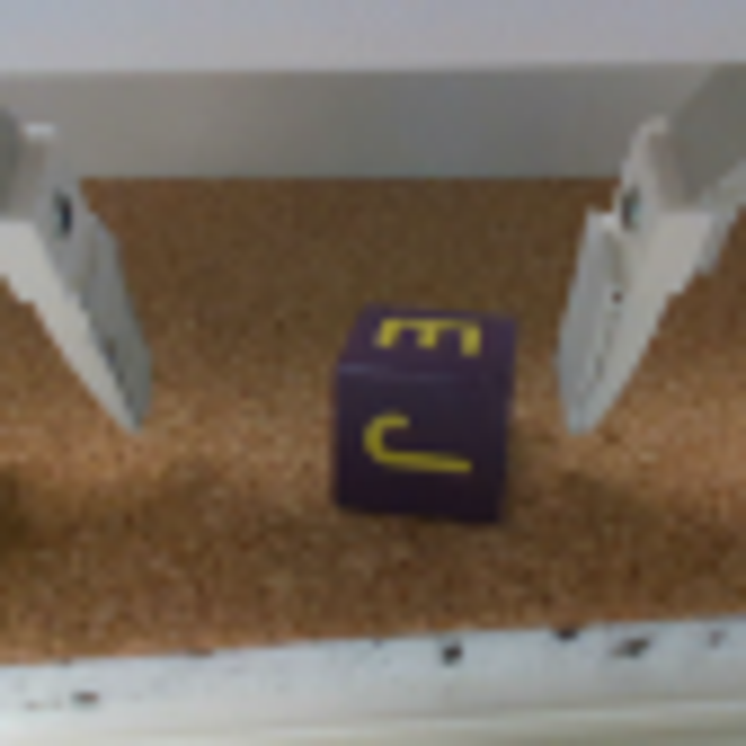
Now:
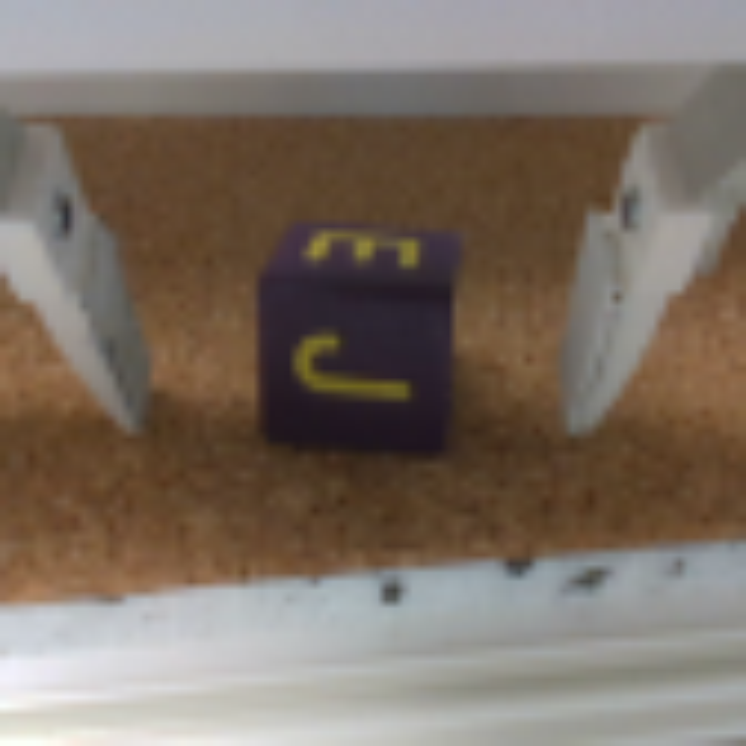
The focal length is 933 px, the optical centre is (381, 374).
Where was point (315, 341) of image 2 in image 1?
[385, 420]
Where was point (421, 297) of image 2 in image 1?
[481, 383]
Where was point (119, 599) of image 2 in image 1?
[209, 654]
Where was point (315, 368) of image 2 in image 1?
[385, 444]
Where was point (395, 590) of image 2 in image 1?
[454, 652]
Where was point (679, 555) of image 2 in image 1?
[719, 626]
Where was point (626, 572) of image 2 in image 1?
[667, 642]
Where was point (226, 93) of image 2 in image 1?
[292, 157]
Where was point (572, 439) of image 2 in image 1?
[617, 512]
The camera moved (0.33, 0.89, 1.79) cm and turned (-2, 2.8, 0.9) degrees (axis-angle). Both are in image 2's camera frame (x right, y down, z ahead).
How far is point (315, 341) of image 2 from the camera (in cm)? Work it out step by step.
Same point in image 1: (385, 420)
Lens distortion: small
Corrected for the turn = (385, 420) rotated by (2, -2.8, -0.9) degrees = (340, 388)
Disparity in y = 388 − 341 = 47 px
Pixels from centre = 388 − 374 = 14 px
Depth = (focal length × move down − pixels from centre × move ahead) / disparity = (933 × 0.89 − 14 × 1.79) / 47 = (830.37 − 25.06) / 47 = 805.31 / 47 = 17.1 cm
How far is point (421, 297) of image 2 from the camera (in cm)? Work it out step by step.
Same point in image 1: (481, 383)
Lens distortion: small
Corrected for the turn = (481, 383) rotated by (2, -2.8, -0.9) degrees = (435, 349)
Disparity in y = 349 − 297 = 52 px
Pixels from centre = 349 − 374 = -25 px
Depth = (focal length × move down − pixels from centre × move ahead) / disparity = (933 × 0.89 − (-25) × 1.79) / 52 = (830.37 − (-44.75)) / 52 = 875.12 / 52 = 16.8 cm
